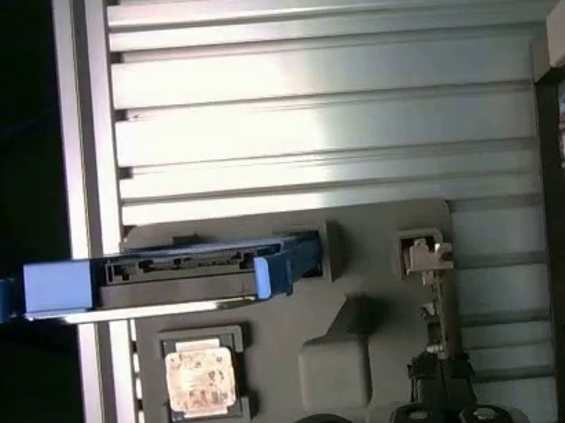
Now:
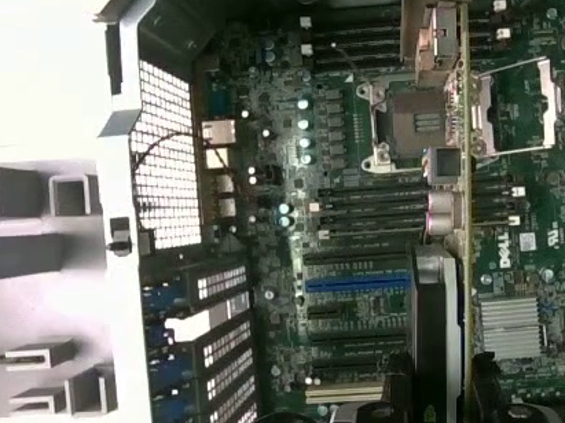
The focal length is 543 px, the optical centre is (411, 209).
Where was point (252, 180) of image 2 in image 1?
out of view
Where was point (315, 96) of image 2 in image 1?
out of view
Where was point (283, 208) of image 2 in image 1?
out of view
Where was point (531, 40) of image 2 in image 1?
out of view
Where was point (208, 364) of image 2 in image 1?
out of view
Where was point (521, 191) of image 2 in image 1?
out of view
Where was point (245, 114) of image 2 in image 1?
out of view
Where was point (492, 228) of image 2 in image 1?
out of view
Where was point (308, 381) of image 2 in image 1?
out of view
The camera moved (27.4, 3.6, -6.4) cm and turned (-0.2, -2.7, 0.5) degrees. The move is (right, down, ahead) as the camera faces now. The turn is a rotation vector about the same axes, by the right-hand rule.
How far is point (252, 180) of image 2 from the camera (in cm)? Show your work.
In image 1: out of view, so can't triangulate
Estimated depth ≈ 40.5 cm
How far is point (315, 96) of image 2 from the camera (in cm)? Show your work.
In image 1: out of view, so can't triangulate
Estimated depth ≈ 41.4 cm
